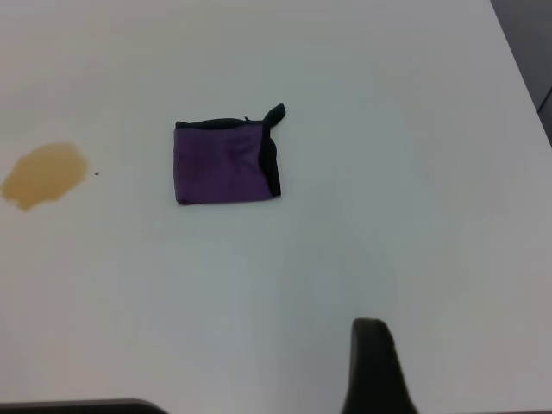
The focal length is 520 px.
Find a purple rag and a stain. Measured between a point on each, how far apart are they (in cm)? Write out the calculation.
Purple rag: at (226, 161), depth ≈ 57.6 cm
Stain: at (43, 174), depth ≈ 58.2 cm
Offset across the image ≈ 20.2 cm
Depth offset = 58.2 - 57.6 = 0.6 cm
Total distance = √(offset across the image² + depth offset²) = √(20.2² + 0.6²) = 20.2 cm
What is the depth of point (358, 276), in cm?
50.6
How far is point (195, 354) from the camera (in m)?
0.47
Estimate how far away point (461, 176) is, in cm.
56.7
